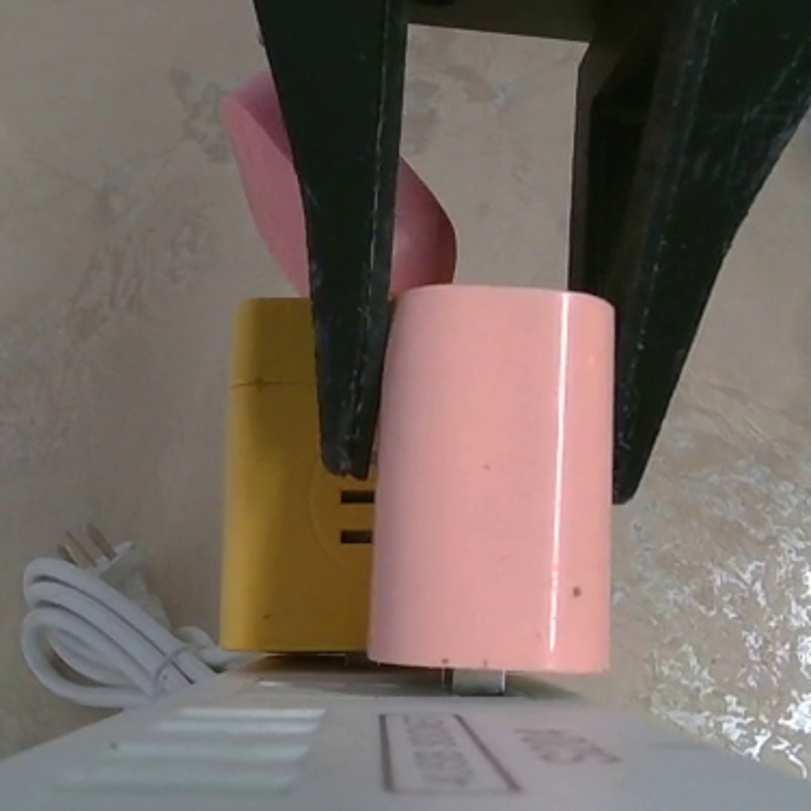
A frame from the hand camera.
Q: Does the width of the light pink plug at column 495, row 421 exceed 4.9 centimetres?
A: no
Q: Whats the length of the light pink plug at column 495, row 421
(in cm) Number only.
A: 4.1
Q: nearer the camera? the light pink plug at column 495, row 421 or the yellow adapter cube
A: light pink plug
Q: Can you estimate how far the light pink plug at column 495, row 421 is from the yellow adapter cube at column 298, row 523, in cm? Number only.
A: 4.5
